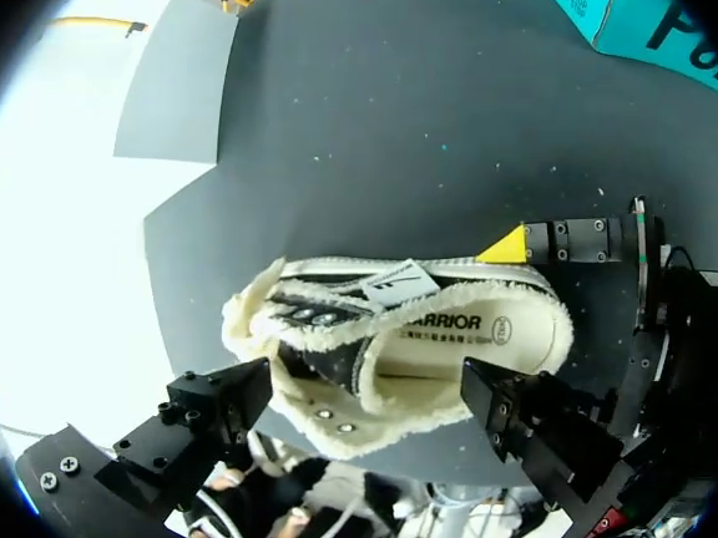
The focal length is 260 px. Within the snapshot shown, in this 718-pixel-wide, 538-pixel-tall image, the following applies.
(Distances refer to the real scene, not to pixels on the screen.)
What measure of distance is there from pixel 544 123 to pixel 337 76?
0.17 m

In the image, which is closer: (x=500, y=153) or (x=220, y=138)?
(x=500, y=153)

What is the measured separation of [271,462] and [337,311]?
1541 millimetres

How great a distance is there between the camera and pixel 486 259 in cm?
13.5

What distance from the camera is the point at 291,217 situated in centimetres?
22.8

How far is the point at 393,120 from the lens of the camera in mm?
172

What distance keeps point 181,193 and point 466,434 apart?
0.47 m

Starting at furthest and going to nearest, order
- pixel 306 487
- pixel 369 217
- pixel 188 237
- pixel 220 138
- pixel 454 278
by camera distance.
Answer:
pixel 306 487
pixel 188 237
pixel 220 138
pixel 369 217
pixel 454 278

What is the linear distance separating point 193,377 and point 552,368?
16.8 cm

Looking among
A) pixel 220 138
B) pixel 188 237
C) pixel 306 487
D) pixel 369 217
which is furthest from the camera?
pixel 306 487

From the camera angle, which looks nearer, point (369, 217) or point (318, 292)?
point (318, 292)

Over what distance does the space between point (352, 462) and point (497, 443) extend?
0.814 ft

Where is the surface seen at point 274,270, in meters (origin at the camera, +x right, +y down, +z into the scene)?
(-0.060, 0.001, 0.180)

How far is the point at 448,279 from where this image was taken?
0.14 m

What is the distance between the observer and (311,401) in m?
0.14

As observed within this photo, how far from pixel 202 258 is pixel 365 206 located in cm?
24.9

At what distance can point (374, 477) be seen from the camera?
770 mm

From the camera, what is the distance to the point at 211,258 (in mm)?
300

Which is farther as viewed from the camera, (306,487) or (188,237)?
(306,487)

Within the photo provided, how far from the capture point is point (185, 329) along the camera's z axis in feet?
1.25

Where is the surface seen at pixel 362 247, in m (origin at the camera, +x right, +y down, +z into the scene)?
(0.002, -0.016, 0.199)

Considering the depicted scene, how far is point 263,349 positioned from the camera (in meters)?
0.16

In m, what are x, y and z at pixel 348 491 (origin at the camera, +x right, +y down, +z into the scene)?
(-0.085, 1.531, 1.334)
